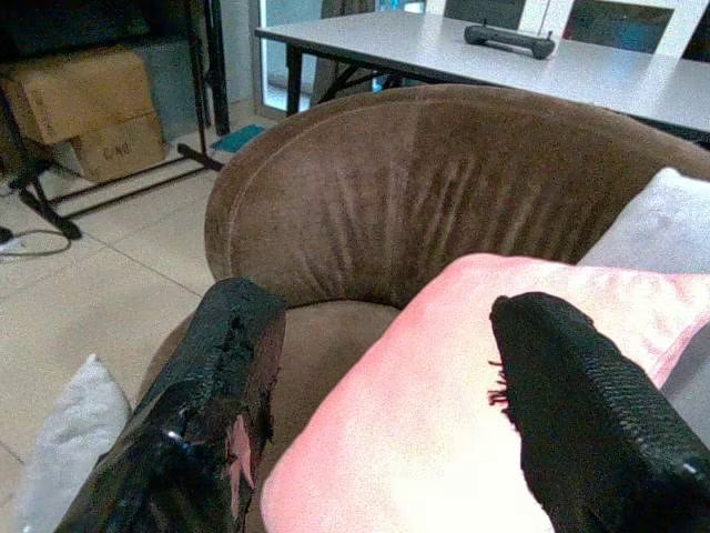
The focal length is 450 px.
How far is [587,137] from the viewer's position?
2.014 feet

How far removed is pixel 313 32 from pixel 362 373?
841 mm

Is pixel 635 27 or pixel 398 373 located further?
pixel 635 27

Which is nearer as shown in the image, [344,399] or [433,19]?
[344,399]

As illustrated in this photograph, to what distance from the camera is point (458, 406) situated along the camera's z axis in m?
0.343

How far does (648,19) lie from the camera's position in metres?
1.136

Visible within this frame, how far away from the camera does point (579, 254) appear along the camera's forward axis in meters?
0.592

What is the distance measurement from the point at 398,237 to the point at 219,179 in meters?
0.296

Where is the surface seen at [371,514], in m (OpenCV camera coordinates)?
(0.012, 0.186, 0.332)

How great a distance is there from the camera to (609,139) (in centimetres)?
60.4

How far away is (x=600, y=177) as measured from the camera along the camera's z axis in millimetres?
591

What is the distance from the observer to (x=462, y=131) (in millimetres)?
683

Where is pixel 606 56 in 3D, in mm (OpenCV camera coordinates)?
(594, -484, 1065)

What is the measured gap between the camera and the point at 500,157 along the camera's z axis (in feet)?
2.149

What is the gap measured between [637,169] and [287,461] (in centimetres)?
54.2

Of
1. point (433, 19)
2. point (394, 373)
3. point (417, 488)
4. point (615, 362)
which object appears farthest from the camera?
point (433, 19)

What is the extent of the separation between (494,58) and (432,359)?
0.782m

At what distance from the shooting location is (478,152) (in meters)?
0.669

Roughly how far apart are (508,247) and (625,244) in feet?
0.637

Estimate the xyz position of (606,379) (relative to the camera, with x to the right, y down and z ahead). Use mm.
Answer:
(38, 17, 67)

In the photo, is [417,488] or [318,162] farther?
[318,162]

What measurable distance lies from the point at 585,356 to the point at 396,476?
0.303 metres

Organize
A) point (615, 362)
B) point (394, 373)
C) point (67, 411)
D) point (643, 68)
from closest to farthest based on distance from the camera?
1. point (615, 362)
2. point (394, 373)
3. point (67, 411)
4. point (643, 68)
